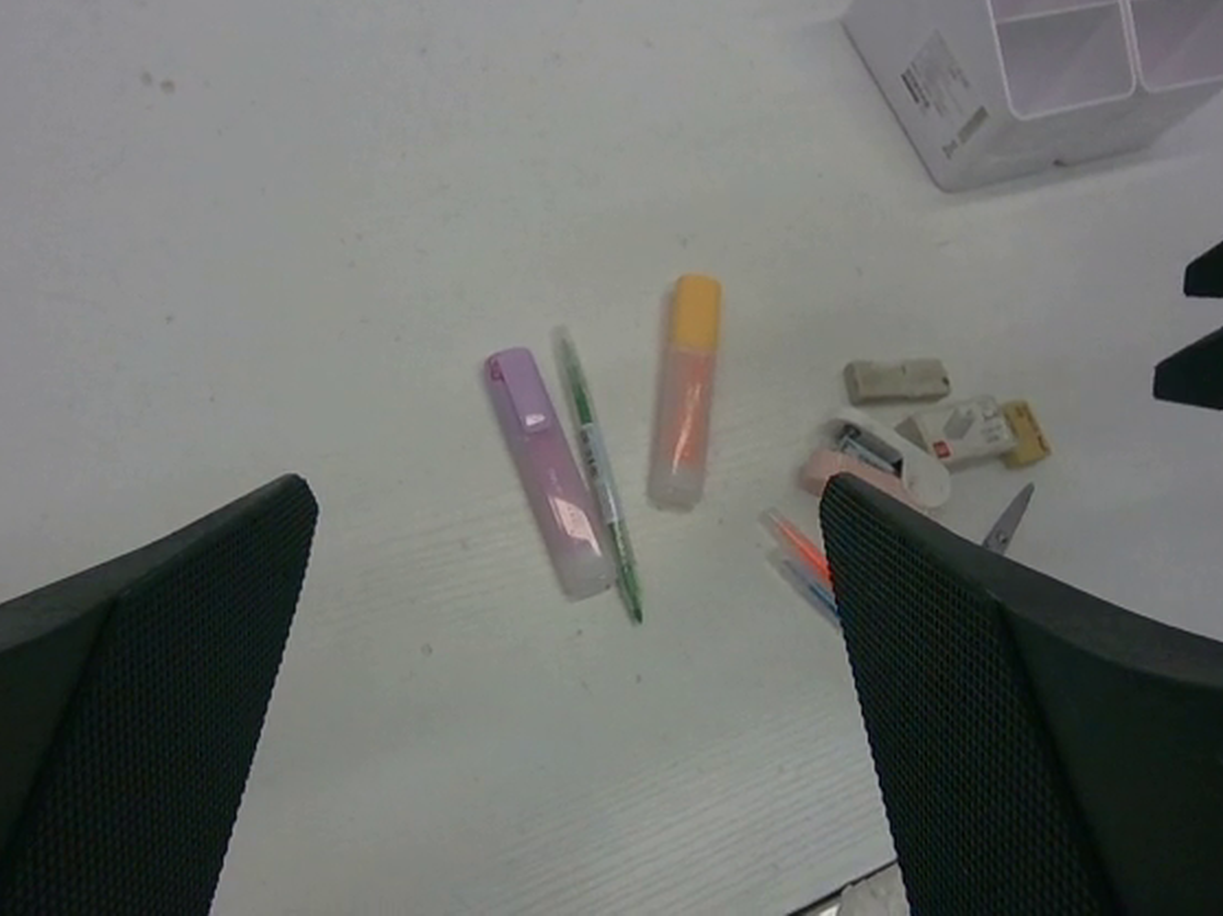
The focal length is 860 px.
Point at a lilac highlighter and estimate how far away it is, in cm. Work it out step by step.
Pixel: (557, 494)
Edge pixels: (503, 351), (595, 592)
Apparent size = √((595 − 503)² + (592 − 351)²) = 258 px
Physical size ≈ 11.7 cm
Distance = focal length × physical size ÷ apparent size = 860 × 11.7 ÷ 258 = 39.0 cm
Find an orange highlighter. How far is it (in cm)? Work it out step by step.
Pixel: (689, 362)
Edge pixels: (673, 508), (699, 275)
Apparent size = √((699 − 673)² + (508 − 275)²) = 234 px
Physical size ≈ 11.9 cm
Distance = focal length × physical size ÷ apparent size = 860 × 11.9 ÷ 234 = 43.7 cm
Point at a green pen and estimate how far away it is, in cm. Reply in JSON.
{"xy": [592, 443], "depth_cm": 39.7}
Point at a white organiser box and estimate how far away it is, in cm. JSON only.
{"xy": [1044, 29], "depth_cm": 46.7}
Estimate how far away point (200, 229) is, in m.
0.41
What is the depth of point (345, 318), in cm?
40.3
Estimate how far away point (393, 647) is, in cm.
35.2
